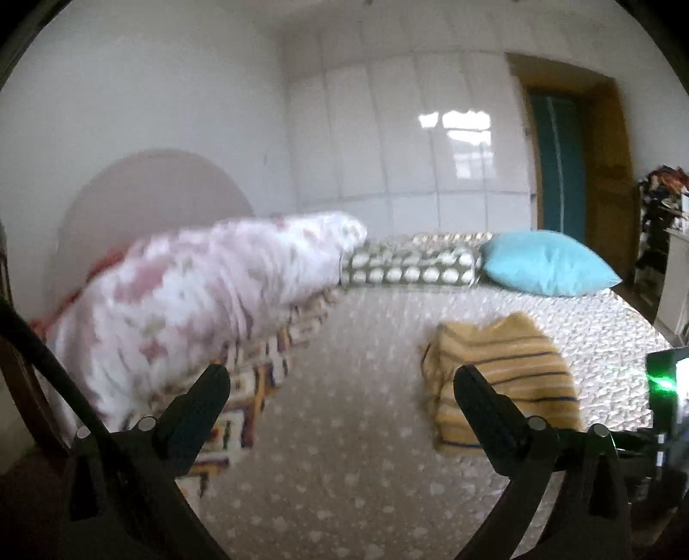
* **depth to point [271, 179] (m):** 2.1
* **distance camera to point [203, 147] (m):** 1.3
* **point [131, 194]/point [546, 220] farther from lens:** point [546, 220]
* **sensor-to-point [449, 170] distance (m):** 2.0
* **foreground pick, point [228, 108] vs point [360, 76]:** point [228, 108]
* **measured distance point [546, 220] to point [203, 147] (m):** 3.5
